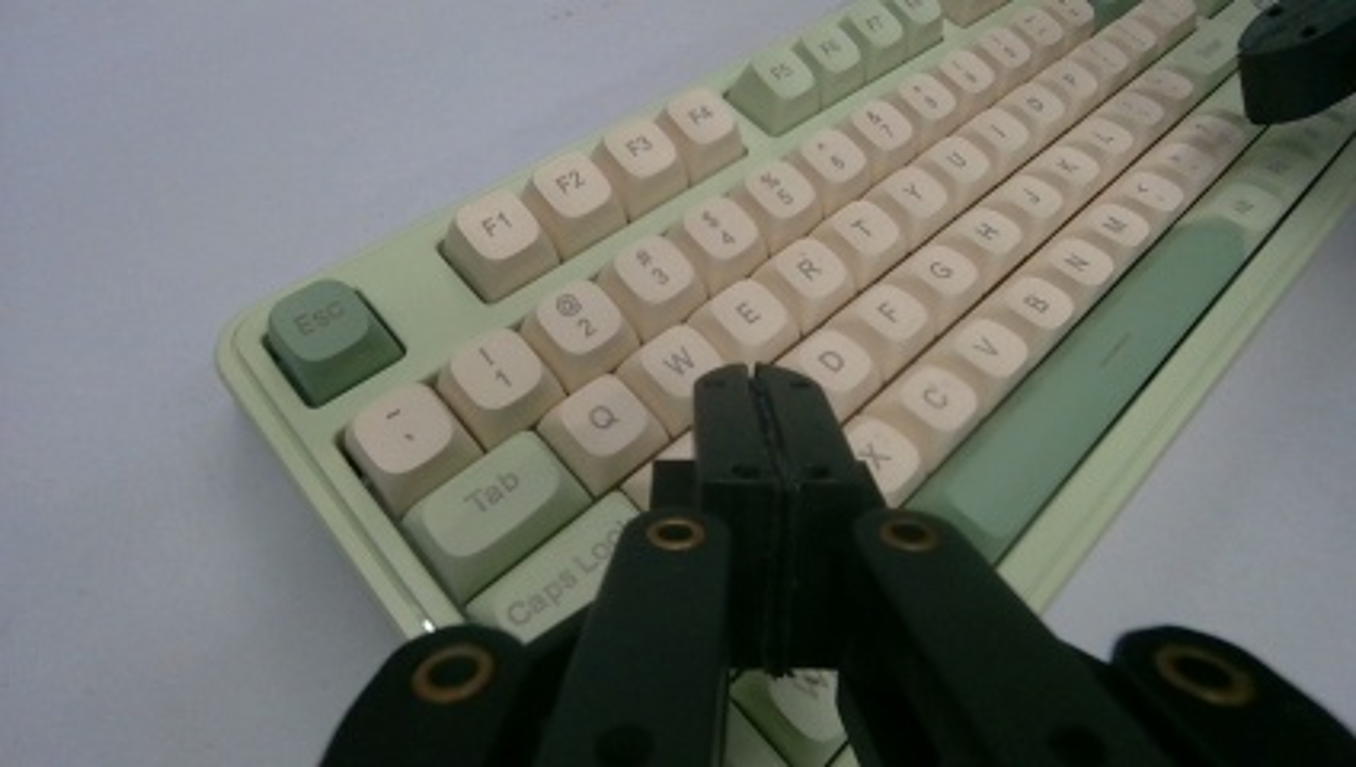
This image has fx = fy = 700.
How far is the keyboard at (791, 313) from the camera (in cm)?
15.9
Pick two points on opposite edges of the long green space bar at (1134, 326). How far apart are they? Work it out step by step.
True size ≈ 1.8 cm
Edge pixels: (1105, 300), (1170, 357)
Size in the image = √((1170 − 1105)² + (357 − 300)²) = 86 px
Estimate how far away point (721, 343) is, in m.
0.139
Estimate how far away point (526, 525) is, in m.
0.115
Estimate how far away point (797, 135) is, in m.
0.177
